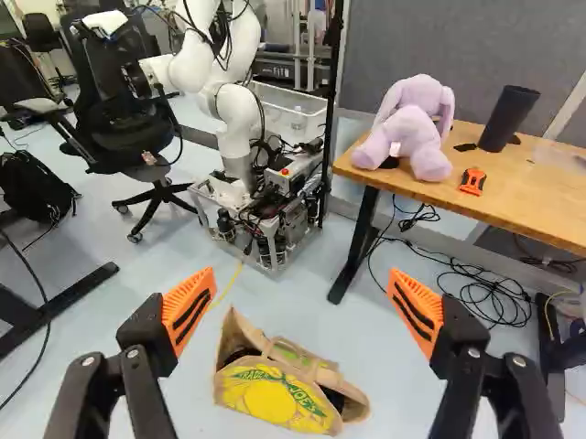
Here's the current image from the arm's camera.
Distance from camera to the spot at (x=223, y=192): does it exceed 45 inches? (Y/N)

N.

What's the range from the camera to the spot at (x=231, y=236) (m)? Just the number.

1.23

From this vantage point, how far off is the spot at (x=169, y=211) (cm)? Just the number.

151

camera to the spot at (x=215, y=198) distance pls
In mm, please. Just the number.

931

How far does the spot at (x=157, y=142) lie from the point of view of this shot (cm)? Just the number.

106

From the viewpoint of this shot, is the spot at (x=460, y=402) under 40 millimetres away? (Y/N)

N.

